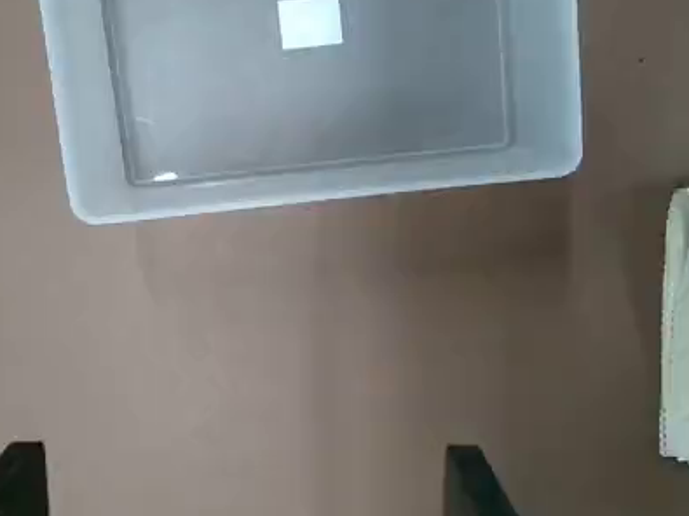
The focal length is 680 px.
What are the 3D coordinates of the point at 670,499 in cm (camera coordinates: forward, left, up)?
(59.7, -27.2, -20.3)

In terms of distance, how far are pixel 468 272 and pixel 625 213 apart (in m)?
0.130

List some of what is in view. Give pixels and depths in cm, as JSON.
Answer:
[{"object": "box", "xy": [300, 16], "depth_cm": 50.2}]

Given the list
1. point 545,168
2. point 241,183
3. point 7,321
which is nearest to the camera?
point 545,168

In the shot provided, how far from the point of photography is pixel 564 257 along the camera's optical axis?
551 mm

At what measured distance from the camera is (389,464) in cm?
57.5

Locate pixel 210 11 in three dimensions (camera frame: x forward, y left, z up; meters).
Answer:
(0.497, 0.101, 0.186)

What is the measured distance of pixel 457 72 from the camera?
0.519 metres

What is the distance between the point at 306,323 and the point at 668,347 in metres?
0.290

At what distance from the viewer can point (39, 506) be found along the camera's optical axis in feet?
0.449

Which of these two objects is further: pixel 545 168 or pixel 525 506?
pixel 525 506

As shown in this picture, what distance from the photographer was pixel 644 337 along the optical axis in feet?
1.864

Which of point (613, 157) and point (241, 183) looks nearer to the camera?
point (241, 183)

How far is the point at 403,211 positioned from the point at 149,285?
0.210 metres

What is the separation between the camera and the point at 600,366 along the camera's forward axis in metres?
0.571

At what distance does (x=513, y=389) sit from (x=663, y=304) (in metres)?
0.136

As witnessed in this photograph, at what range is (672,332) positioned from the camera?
561 mm

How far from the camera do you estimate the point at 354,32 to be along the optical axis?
508mm
